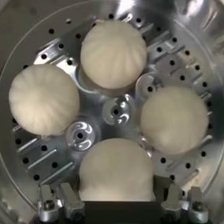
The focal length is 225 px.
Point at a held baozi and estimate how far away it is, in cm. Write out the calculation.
Pixel: (116, 170)
Edges: (79, 169), (153, 169)
Apparent size = 153 - 79 = 74 px
True size: about 7.5 cm
Depth = focal length * true size / apparent size = 225 * 7.5 / 74 = 22.8 cm
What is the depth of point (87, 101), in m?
0.269
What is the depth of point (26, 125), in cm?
22.4
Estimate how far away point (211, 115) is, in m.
0.274
